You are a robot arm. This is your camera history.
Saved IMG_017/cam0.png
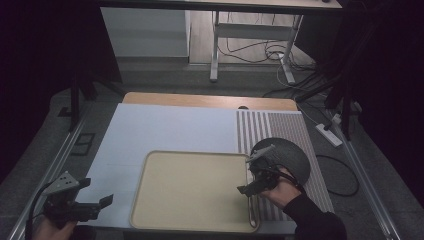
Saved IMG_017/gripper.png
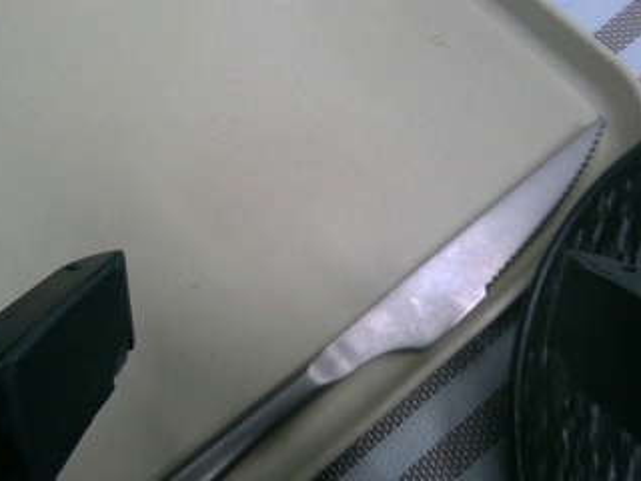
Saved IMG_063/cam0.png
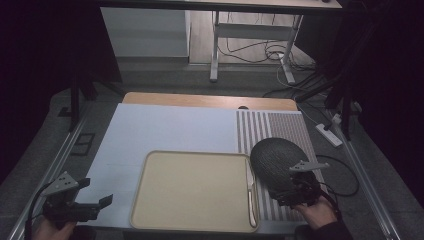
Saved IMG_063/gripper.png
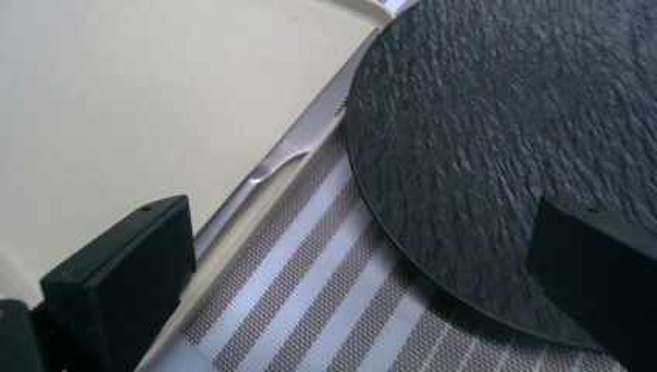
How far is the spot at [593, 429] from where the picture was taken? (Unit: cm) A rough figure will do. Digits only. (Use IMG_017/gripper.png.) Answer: 12
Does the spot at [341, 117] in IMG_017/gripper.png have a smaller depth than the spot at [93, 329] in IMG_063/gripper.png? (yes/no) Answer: no
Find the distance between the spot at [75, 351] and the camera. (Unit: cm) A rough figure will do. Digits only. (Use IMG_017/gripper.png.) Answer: 7
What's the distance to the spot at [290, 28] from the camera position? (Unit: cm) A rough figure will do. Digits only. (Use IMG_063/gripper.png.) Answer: 24
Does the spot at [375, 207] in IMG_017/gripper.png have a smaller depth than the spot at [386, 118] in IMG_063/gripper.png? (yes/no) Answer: yes
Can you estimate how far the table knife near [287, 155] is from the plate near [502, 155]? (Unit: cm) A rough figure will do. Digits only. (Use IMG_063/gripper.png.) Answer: 12
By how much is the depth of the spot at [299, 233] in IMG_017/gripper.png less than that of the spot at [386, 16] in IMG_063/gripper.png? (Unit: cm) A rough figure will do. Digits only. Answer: 7
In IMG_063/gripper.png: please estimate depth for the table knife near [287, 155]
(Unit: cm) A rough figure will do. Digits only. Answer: 20
